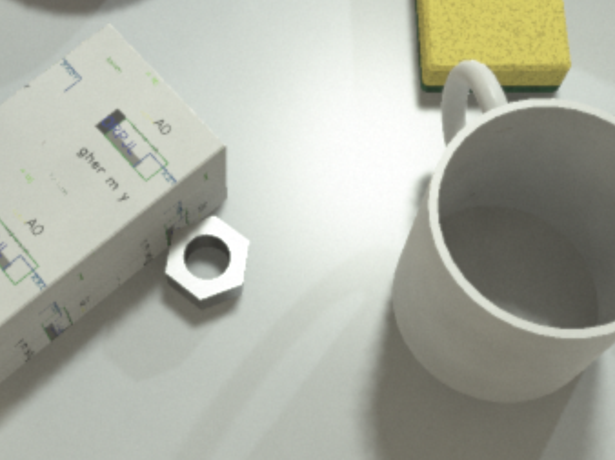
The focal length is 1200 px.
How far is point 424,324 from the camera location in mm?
472

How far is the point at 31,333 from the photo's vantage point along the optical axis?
1.559 feet

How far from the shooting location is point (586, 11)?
1.866 feet

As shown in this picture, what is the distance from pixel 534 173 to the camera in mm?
492

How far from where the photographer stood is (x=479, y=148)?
0.458 m

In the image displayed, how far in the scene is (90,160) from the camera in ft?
1.528

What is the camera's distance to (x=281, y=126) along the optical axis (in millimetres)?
541
